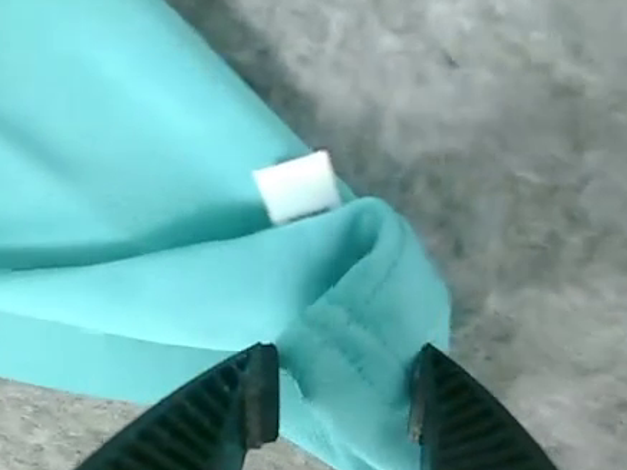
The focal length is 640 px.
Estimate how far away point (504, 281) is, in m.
0.146
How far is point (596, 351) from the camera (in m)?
0.155
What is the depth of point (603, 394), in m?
0.162
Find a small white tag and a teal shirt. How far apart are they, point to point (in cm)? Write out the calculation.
Small white tag: pixel (296, 185), depth ≈ 12.5 cm
Teal shirt: pixel (66, 174), depth ≈ 12.6 cm
Difference in the image plane ≈ 4.5 cm
Depth difference = 12.6 - 12.5 = 0.1 cm
Straight-line distance = √(difference in the image plane² + depth difference²) = √(4.5² + 0.1²) = 4.5 cm
